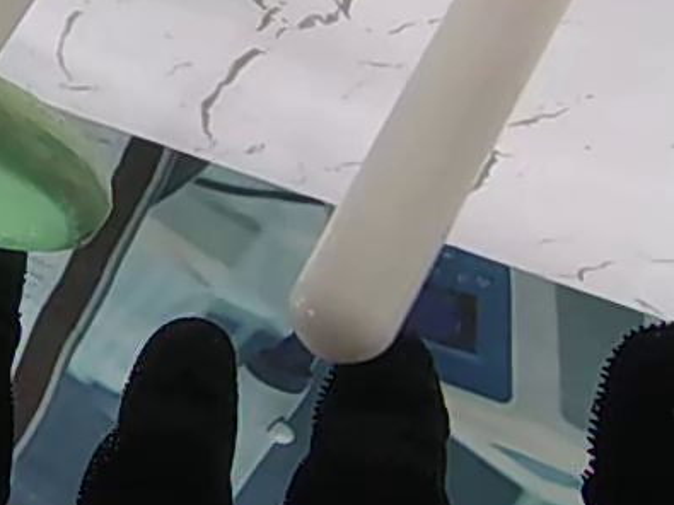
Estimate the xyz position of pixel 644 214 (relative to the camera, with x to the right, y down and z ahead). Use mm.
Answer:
(79, -12, 276)

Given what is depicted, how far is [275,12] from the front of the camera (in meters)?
0.271

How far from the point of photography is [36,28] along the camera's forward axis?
1.327 ft

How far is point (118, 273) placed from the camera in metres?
0.680

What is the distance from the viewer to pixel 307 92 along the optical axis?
0.316 m

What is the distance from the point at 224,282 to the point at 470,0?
560 mm

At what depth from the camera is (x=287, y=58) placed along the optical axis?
29.9cm

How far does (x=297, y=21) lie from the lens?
27.1 centimetres

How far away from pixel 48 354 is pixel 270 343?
173 mm

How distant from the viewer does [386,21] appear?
9.71 inches

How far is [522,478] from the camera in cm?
52.1

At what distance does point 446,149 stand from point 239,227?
58.2 centimetres

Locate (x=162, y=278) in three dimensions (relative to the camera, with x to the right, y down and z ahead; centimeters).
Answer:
(-12.5, 2.0, 66.5)

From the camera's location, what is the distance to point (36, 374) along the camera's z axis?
653 millimetres

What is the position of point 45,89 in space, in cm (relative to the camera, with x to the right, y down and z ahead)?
(-16.6, -9.2, 51.2)

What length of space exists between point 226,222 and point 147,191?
81 millimetres
